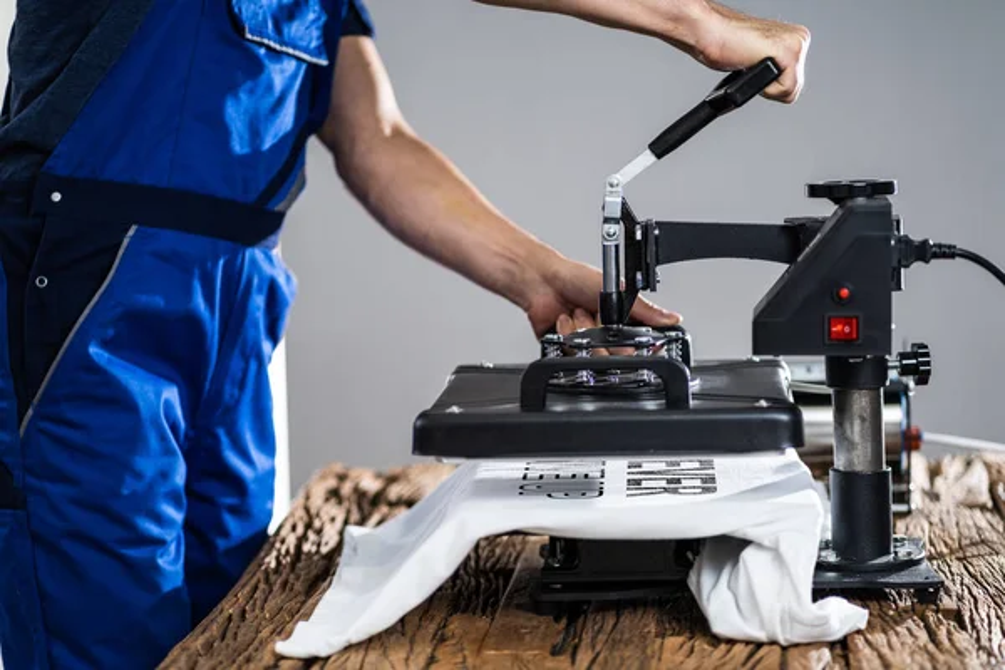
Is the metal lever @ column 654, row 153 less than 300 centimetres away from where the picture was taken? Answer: Yes
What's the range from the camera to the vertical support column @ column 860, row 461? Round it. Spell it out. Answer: Two hundred three centimetres
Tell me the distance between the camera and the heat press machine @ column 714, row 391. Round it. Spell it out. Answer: Two hundred seven centimetres
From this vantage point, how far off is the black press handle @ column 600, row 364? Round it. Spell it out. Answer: One hundred ninety-six centimetres
